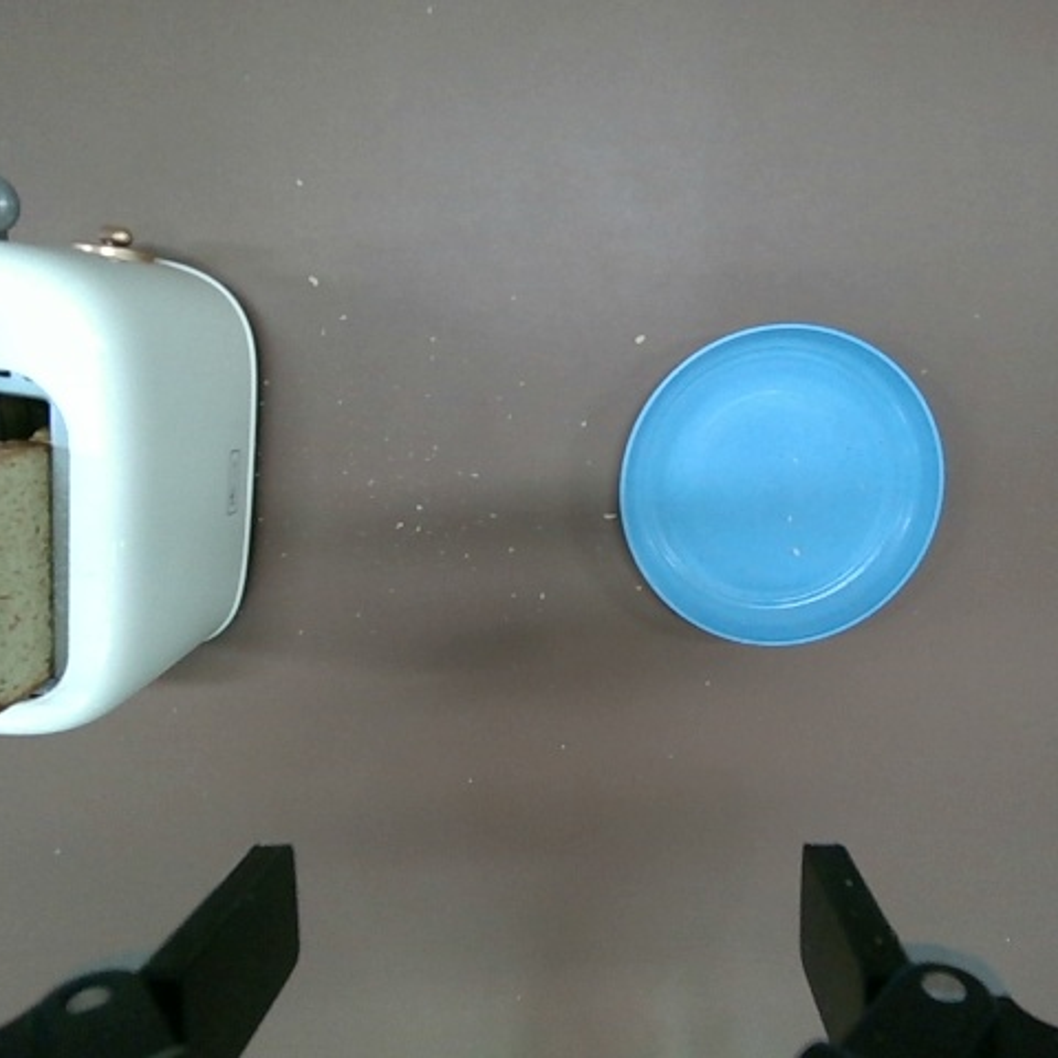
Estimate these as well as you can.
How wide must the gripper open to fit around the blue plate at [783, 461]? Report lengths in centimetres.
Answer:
Maybe 20.0 cm.
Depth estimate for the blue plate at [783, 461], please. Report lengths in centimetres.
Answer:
Around 53.7 cm.
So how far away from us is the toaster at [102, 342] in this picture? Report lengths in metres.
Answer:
Close to 0.360 m.
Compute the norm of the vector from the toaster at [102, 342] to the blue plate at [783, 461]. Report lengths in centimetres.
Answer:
Approximately 37.2 cm.
